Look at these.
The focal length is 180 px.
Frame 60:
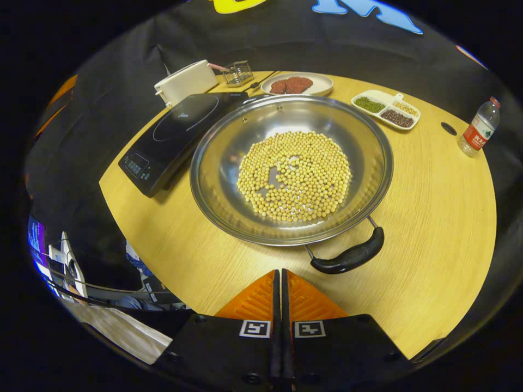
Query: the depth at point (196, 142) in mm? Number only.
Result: 322
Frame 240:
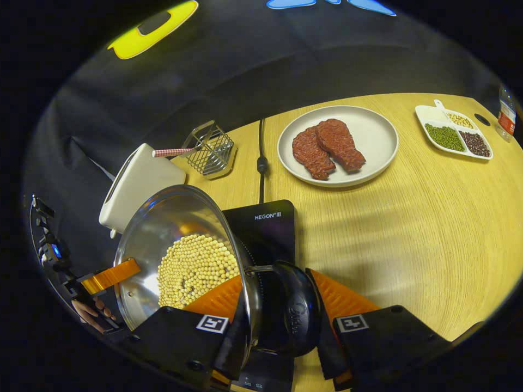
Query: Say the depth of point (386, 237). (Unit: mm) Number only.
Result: 166
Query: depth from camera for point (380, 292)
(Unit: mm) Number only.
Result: 135
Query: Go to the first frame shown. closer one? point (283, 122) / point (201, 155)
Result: point (201, 155)
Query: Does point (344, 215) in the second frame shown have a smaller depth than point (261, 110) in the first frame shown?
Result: Yes.
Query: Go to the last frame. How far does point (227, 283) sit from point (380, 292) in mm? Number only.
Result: 168
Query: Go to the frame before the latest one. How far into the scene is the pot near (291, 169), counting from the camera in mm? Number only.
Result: 251
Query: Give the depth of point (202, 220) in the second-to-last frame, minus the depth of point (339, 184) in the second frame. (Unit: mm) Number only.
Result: 64
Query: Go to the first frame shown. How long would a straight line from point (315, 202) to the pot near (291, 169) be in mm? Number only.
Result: 67
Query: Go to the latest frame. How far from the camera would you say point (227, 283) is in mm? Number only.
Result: 109
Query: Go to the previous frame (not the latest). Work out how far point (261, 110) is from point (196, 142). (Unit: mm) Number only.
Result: 148
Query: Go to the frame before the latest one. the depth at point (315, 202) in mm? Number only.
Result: 219
